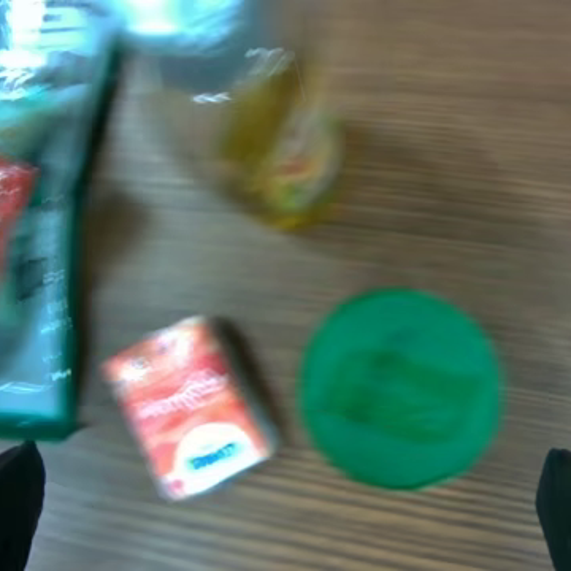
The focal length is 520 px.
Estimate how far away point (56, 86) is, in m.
0.262
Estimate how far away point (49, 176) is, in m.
0.258
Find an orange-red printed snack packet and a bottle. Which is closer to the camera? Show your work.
Orange-red printed snack packet: at (191, 411), depth ≈ 23.4 cm
Bottle: at (222, 38), depth ≈ 26.6 cm
Depths: 23.4 < 26.6
Closer: orange-red printed snack packet
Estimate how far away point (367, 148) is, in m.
0.252
